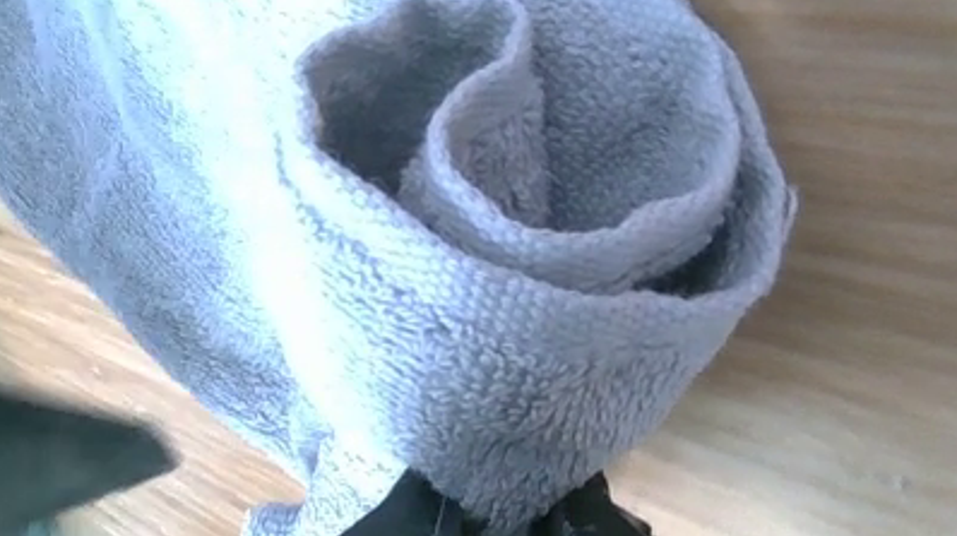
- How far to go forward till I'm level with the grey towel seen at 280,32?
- 0.040m.
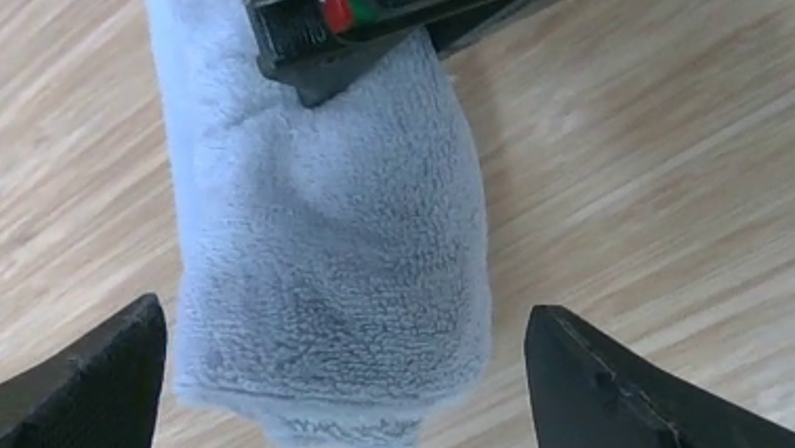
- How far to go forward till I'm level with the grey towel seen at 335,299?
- 0.013m.
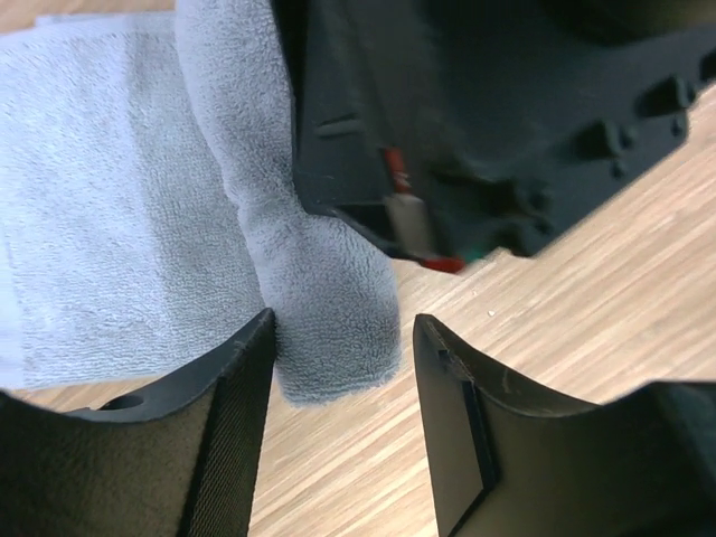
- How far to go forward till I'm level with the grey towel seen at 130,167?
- 0.065m.
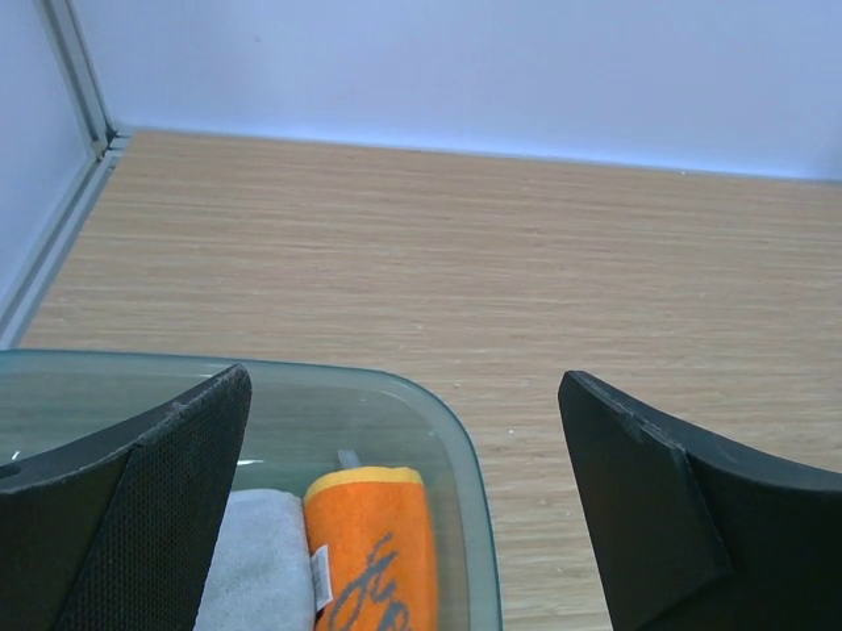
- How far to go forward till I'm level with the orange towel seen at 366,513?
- 0.023m.
